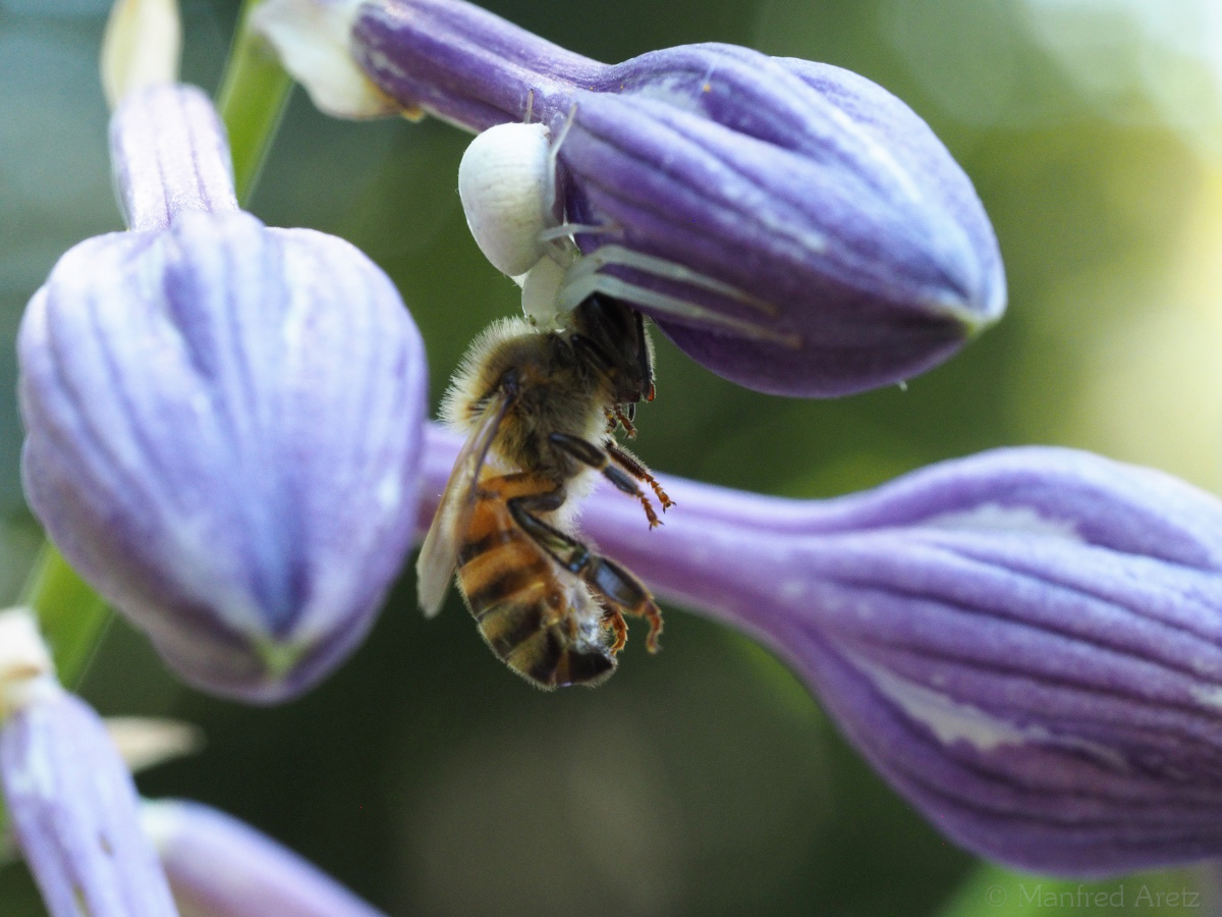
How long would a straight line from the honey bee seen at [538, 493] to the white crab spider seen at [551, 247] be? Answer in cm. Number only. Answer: 1.2
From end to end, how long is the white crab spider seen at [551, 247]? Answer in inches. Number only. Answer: 0.5
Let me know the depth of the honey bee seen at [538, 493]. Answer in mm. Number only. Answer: 82
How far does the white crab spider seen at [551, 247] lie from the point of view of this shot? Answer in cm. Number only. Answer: 7.3
